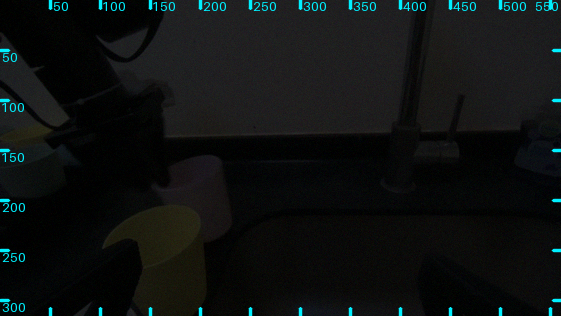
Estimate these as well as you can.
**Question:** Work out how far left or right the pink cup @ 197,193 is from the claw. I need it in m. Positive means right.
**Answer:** -0.089

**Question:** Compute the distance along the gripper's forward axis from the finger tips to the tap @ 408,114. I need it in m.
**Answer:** 0.313

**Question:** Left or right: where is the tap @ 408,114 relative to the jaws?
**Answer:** right

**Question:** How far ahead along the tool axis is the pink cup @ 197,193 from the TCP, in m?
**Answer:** 0.178

